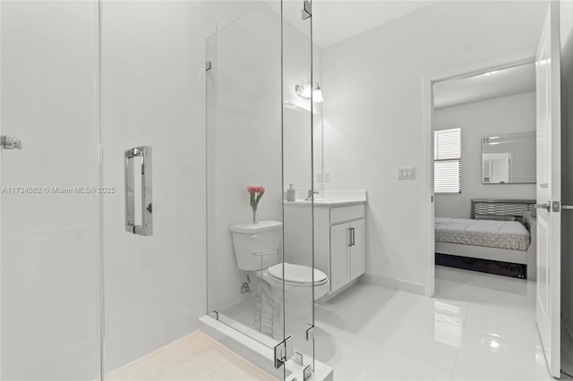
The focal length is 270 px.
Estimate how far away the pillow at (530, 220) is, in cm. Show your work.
Edge pixels: (529, 210), (529, 228)
True size ≈ 22.2 cm
Apparent size = 228 - 210 = 18 px
Depth = focal length * true size / apparent size = 270 * 22.2 / 18 = 333.0 cm
